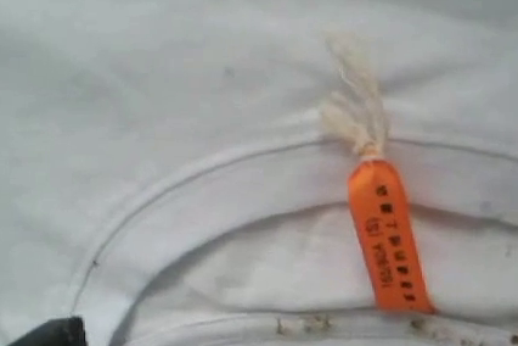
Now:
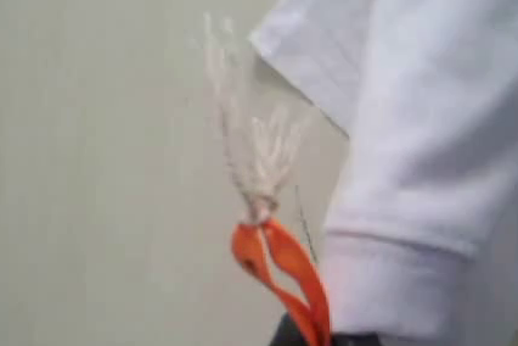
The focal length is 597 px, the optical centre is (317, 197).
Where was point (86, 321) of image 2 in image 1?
out of view
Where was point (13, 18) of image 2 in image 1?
out of view
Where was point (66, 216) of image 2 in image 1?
out of view
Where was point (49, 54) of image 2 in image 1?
out of view
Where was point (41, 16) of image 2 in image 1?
out of view
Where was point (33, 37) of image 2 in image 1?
out of view
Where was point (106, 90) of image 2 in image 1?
out of view
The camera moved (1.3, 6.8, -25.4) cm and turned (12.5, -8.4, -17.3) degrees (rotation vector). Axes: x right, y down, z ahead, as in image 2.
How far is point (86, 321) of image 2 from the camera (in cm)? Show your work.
Match in image 1: out of view, so can't triangulate
Depth by eye ≈ 49.8 cm
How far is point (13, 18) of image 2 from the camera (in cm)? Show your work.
Match in image 1: out of view, so can't triangulate
Depth by eye ≈ 49.2 cm
